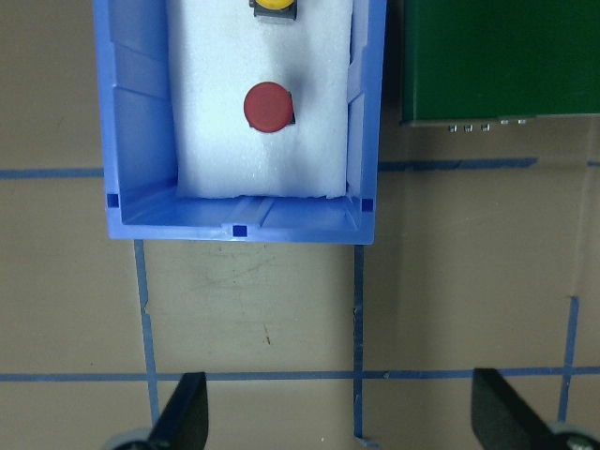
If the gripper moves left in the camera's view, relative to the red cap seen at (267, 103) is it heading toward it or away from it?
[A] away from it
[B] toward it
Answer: B
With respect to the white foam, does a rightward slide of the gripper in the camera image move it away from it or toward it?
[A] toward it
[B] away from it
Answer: B
